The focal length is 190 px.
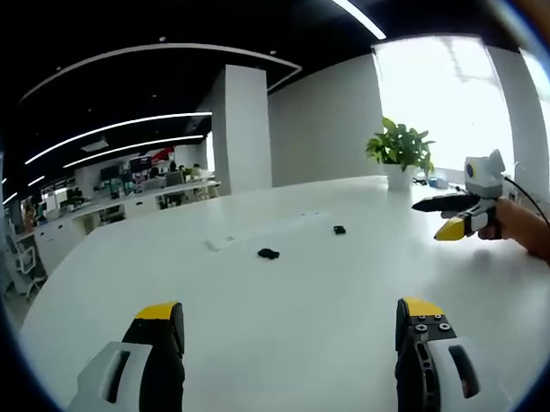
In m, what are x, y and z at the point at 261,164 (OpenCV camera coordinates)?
(-0.197, -0.577, 2.619)

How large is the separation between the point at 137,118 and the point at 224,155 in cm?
318.7

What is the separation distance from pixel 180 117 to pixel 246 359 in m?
5.169

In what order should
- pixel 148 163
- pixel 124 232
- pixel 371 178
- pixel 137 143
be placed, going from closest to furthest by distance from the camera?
pixel 124 232, pixel 371 178, pixel 148 163, pixel 137 143

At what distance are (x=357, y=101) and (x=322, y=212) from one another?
2.282 meters

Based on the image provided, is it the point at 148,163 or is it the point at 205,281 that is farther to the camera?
the point at 148,163

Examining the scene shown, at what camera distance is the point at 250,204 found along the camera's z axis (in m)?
0.641

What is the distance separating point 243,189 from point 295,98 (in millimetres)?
1796

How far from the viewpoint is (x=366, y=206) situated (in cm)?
50.8

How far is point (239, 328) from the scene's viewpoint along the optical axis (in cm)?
13.6

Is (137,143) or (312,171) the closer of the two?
(312,171)

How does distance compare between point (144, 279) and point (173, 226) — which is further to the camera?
point (173, 226)

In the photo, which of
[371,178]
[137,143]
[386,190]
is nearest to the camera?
[386,190]

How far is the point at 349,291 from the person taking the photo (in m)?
0.173

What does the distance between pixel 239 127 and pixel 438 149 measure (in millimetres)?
2471

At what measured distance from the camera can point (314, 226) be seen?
1.249 feet

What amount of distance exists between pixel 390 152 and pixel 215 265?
81.6 centimetres

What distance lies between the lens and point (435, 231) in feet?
0.939

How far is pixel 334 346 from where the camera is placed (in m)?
0.109

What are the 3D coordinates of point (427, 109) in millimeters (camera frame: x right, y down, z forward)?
(1676, -1120, 1413)

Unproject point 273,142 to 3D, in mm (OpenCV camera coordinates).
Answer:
(-34, -1193, 3427)

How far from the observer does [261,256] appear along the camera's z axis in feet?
0.880

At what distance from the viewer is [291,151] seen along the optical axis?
311.8cm
